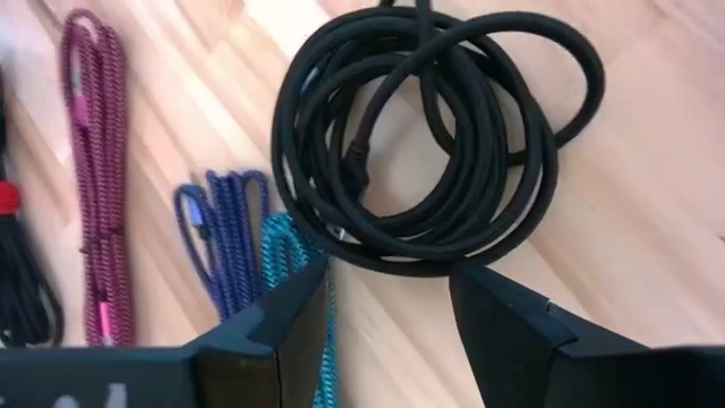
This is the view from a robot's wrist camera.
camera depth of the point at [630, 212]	11.1 centimetres
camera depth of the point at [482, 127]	11.2 centimetres
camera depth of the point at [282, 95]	12.5 centimetres
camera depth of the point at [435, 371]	13.6 centimetres
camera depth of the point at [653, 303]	11.1 centimetres
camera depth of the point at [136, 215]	18.6 centimetres
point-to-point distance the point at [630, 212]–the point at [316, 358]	10.1 centimetres
